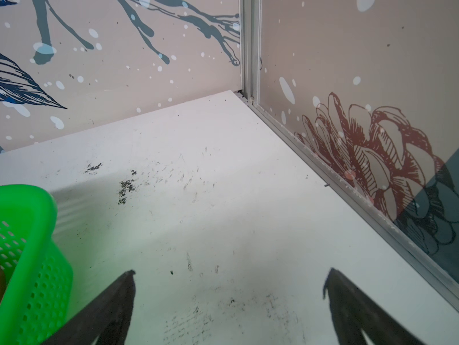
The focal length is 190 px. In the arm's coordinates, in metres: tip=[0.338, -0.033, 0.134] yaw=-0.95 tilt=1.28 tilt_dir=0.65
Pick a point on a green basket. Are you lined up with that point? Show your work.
Green basket: at (6, 216)
Spot straight below the gripper: (240, 331)
Gap right in the image ≈ -0.223 m
Gap up in the image ≈ 0.076 m
Image right, in the arm's axes = (cos(yaw), sin(yaw)) = (cos(-0.95), sin(-0.95)) = (0.582, -0.813)
Image up, in the arm's axes = (-sin(yaw), cos(yaw)) = (0.813, 0.582)
Move = gap right * image right + gap up * image up = -0.223 * (0.582, -0.813) + 0.076 * (0.813, 0.582) = (-0.068, 0.226) m
Target = tip + move = (0.338, -0.033) + (-0.068, 0.226) = (0.270, 0.193) m
Length of the move = sqrt((-0.068)^2 + 0.226^2) = 0.236 m
Lined up (within 0.02 m)? 0.236 >= 0.02, so no
